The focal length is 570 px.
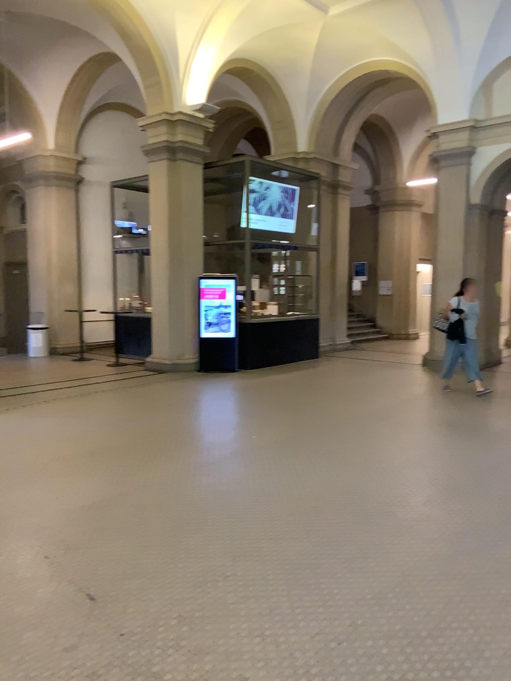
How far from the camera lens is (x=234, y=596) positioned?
2936 mm

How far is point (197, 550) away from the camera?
342 centimetres

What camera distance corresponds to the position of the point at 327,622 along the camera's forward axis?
2.71 m

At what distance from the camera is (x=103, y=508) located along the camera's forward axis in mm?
4031

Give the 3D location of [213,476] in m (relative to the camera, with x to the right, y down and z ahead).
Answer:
(-0.34, 1.19, 4.69)

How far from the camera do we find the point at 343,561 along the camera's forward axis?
330cm

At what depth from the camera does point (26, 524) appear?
3762mm

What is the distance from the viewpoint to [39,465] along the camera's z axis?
4.89 meters

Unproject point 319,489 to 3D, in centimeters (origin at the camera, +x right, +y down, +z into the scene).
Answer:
(51, 122, 443)

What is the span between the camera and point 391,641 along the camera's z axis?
2572 mm

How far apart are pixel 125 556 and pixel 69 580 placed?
1.20 feet

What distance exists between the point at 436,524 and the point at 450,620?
1.12 m

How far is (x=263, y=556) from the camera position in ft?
11.0

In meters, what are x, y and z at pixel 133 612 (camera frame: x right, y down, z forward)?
(-0.60, 1.37, 2.79)
